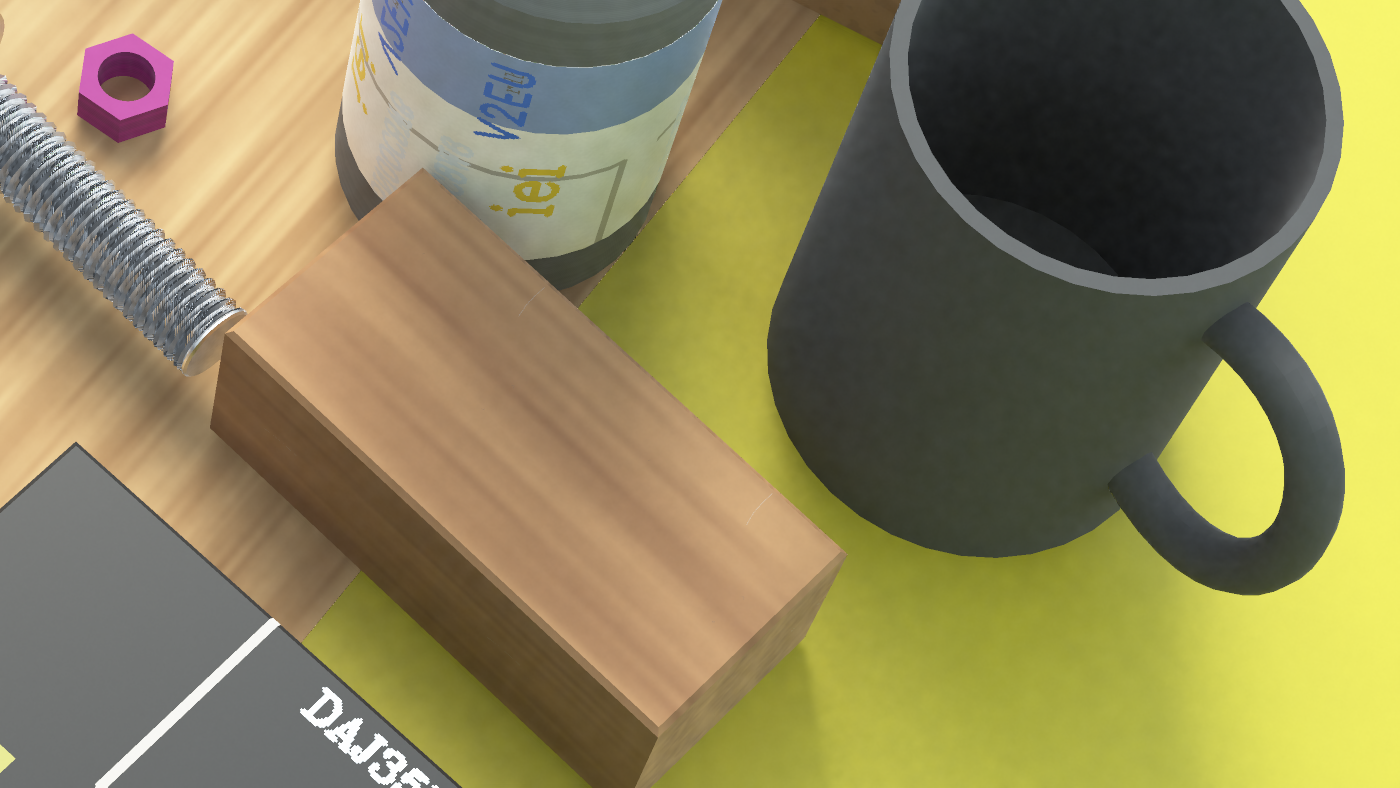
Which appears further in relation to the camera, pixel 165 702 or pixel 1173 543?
pixel 1173 543

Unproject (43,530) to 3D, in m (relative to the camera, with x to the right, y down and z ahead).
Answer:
(-0.099, 0.021, 0.593)

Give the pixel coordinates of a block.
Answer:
[521,486]

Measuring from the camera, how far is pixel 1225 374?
2.420ft

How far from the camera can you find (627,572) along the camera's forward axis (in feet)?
2.147

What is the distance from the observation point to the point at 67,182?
2.255 feet

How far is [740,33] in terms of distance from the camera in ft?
2.466

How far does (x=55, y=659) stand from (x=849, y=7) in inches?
9.27

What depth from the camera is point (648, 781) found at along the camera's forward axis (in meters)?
0.671

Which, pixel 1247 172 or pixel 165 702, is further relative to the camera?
pixel 1247 172

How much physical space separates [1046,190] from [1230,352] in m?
0.101

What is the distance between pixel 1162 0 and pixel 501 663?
0.159 m

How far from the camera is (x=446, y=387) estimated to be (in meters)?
0.664

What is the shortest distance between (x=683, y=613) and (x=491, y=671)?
0.041 metres

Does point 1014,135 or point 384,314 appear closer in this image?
point 384,314

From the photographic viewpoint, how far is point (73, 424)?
27.20 inches

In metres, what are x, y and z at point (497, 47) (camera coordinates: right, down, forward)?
(-0.033, -0.056, 0.643)

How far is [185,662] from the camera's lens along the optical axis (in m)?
0.588
